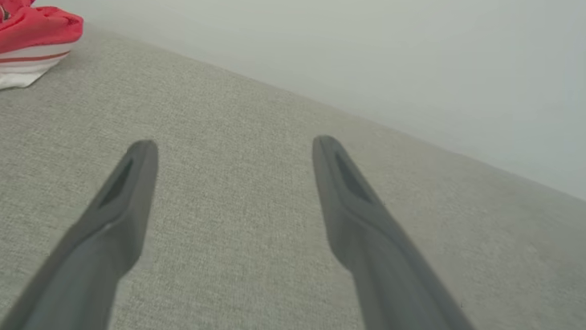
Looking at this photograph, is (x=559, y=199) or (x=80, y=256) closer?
(x=80, y=256)

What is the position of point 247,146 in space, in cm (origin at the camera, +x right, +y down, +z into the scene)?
(-4.1, -1.6, 34.6)

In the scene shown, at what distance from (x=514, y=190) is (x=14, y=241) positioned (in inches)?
20.64

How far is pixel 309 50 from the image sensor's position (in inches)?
25.05

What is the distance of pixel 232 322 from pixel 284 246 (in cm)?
6.8

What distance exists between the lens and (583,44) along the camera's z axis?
2.112 ft

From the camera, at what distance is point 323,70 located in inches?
25.93

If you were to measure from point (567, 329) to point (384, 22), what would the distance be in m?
0.453

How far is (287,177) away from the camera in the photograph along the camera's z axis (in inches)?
13.16

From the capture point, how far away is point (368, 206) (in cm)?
8.3

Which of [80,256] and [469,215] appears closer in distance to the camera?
[80,256]

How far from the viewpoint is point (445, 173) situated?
467 millimetres

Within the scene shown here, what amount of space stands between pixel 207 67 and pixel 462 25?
1.360 feet

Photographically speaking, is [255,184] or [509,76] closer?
[255,184]

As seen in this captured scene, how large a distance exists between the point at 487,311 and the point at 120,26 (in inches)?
24.31

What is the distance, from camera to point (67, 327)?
6.1 centimetres

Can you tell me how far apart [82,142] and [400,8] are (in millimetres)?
511

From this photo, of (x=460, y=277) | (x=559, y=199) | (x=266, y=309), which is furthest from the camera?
(x=559, y=199)

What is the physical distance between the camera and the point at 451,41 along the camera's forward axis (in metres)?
0.633

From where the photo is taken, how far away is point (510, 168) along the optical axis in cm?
79.2

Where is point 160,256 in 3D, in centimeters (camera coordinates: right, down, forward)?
(-7.9, 5.5, 23.4)

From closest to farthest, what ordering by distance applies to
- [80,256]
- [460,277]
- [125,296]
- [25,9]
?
[80,256] → [125,296] → [25,9] → [460,277]

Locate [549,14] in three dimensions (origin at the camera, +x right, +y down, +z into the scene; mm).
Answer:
(397, -234, 613)
